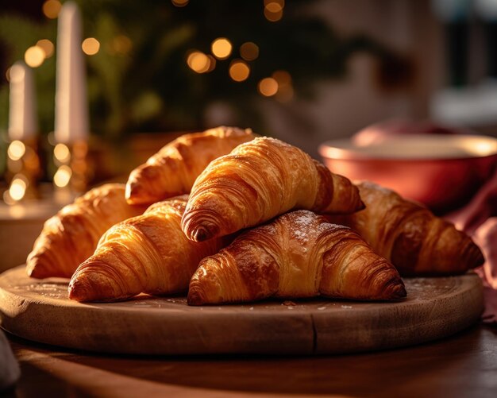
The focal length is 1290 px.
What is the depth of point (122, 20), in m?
1.780
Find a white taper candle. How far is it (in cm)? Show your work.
Location: (21, 103)
Edge pixels: (21, 61), (23, 139)
Apparent span = sqrt((23 - 21)^2 + (139 - 61)^2) = 78 px
Actual span ≈ 8.6 cm
Depth = focal length * actual span / apparent span = 1290 * 8.6 / 78 = 142.2 cm
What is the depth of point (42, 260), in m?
0.911
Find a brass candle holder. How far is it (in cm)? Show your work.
Location: (72, 167)
Edge pixels: (71, 143), (75, 193)
Apparent span = sqrt((75 - 71)^2 + (193 - 143)^2) = 50 px
Actual span ≈ 5.4 cm
Depth = focal length * actual span / apparent span = 1290 * 5.4 / 50 = 139.3 cm
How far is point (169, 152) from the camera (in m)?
0.926
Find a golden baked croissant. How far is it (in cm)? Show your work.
Location: (295, 264)
Edge pixels: (197, 269), (389, 263)
Apparent span = sqrt((389 - 197)^2 + (269 - 263)^2) = 192 px
Actual span ≈ 12.5 cm
Depth = focal length * actual span / apparent span = 1290 * 12.5 / 192 = 84.0 cm
